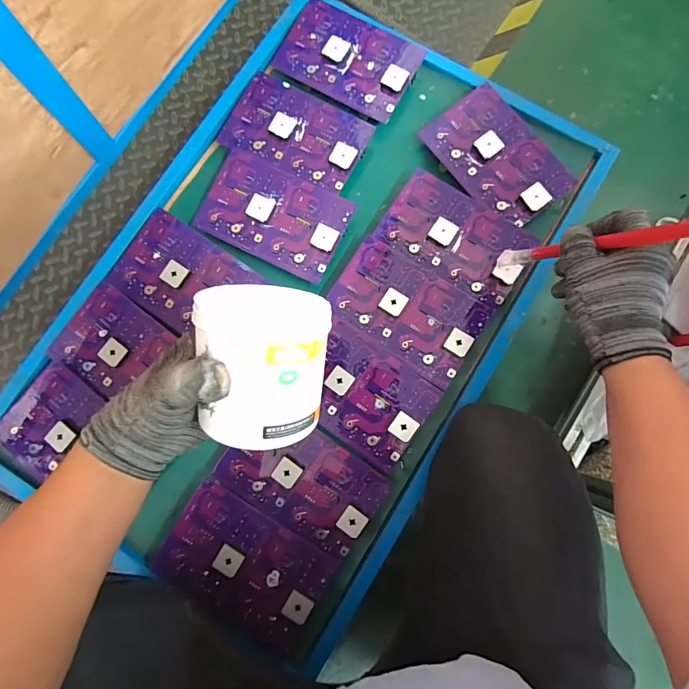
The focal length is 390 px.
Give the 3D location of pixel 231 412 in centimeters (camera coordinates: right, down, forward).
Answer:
(-7.5, 4.5, 25.8)

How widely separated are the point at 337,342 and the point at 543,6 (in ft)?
3.134

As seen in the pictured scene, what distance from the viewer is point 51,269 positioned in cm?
81.6

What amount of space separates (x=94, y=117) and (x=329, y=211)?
0.280m

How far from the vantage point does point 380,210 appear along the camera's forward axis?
1.870 feet

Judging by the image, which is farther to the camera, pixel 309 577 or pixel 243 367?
pixel 309 577

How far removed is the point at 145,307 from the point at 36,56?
0.284 metres

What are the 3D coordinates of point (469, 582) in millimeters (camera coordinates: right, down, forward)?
(129, 246, 399)

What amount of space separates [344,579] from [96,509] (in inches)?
13.08

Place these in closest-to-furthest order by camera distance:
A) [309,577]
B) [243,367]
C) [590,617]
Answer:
[243,367]
[590,617]
[309,577]

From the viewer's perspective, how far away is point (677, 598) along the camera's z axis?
25.6 centimetres

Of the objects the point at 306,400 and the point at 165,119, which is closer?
the point at 306,400

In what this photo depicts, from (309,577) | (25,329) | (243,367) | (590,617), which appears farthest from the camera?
(25,329)

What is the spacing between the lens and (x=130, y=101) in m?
0.437

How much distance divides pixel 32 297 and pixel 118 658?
729 mm

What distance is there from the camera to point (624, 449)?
305 mm

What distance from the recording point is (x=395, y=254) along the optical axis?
529 millimetres

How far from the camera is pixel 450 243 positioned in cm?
52.7

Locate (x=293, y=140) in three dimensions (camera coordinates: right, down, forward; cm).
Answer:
(-7.4, -29.6, 56.0)

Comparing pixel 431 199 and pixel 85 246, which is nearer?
pixel 431 199

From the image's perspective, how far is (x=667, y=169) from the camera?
2.612 ft

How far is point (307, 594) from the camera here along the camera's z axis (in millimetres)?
467

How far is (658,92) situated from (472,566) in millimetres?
1050
